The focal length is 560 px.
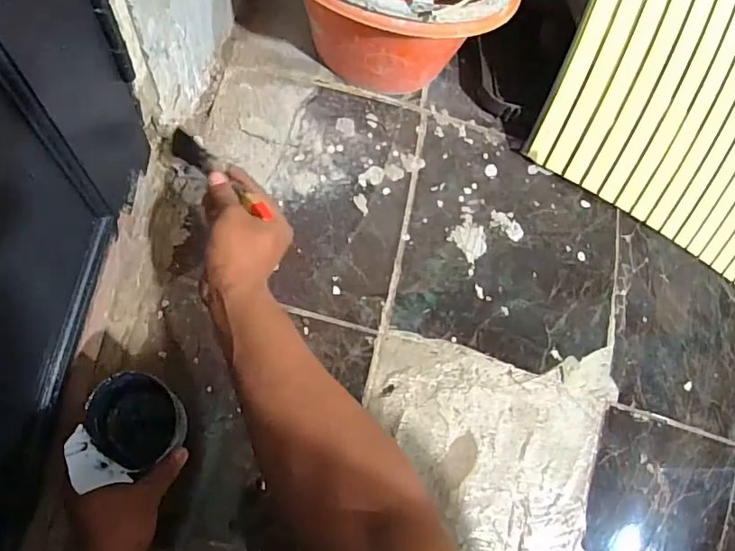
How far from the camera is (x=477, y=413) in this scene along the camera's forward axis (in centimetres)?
62.6

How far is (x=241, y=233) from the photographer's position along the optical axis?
483mm

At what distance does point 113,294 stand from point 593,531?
25.84 inches

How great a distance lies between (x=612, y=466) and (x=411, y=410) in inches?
11.51

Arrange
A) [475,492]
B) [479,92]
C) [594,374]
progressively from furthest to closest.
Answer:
[479,92]
[594,374]
[475,492]

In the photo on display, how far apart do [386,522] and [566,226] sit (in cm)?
50.4

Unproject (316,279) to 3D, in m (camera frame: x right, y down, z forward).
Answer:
(-0.059, 0.005, 0.638)

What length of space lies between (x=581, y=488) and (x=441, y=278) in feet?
1.029

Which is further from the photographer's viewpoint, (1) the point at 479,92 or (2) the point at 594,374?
(1) the point at 479,92

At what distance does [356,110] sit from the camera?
0.706 m

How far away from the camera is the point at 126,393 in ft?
1.694

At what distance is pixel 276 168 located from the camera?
0.665 m

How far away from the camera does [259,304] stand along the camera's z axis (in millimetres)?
458

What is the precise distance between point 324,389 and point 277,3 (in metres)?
0.573

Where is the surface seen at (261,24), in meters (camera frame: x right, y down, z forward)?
(-0.128, -0.359, 0.730)

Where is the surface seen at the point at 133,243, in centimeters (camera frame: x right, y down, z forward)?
(-26.7, -4.0, 60.0)

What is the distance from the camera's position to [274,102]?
0.688 meters

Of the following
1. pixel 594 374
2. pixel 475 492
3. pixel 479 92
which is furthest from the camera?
pixel 479 92

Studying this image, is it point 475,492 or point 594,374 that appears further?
point 594,374

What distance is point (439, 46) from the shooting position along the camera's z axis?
59.9 cm

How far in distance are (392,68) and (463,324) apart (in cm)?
31.4

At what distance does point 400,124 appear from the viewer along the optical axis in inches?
28.04
